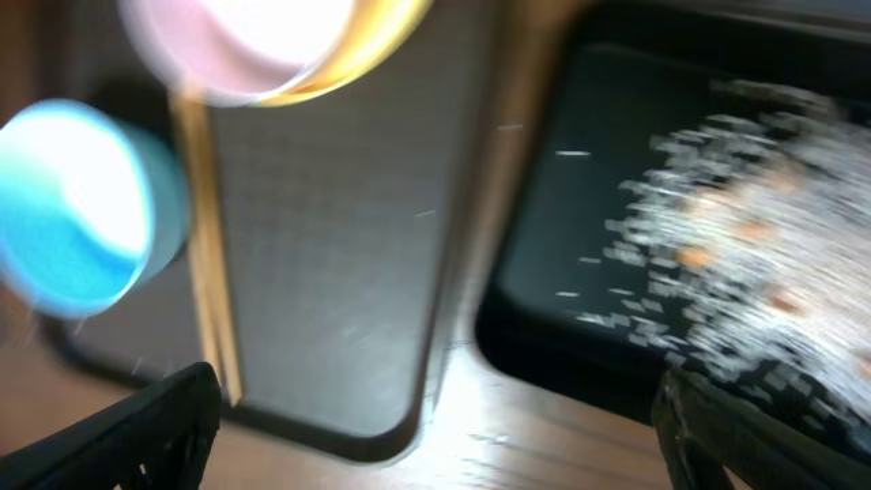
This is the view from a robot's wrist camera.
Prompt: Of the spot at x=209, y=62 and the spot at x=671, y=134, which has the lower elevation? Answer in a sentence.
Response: The spot at x=671, y=134 is lower.

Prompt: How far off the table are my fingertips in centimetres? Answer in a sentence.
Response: The drop is 16.9cm.

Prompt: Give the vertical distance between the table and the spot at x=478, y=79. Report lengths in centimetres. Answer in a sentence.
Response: It's 0.0cm up.

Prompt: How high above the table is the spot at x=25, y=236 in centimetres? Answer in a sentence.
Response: Its height is 3.5cm.

